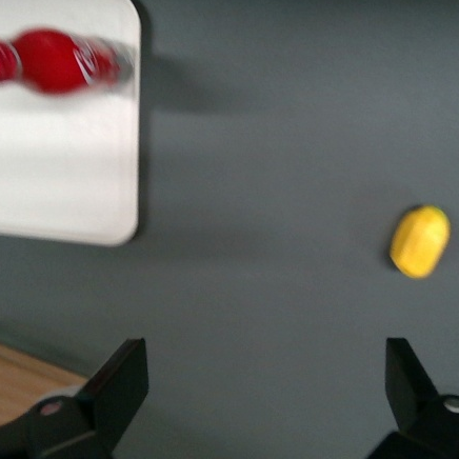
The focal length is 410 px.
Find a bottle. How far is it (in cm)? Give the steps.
Pixel: (52, 61)
Edge pixels: (35, 89), (45, 28)
Size in the image = √((45 - 35)² + (89 - 28)²) = 62 px
True size ≈ 4.6 cm
Depth = focal length × true size / size in the image = 410 × 4.6 / 62 = 30.4 cm
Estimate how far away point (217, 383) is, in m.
0.533
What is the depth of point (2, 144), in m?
0.427
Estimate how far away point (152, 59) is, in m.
0.407
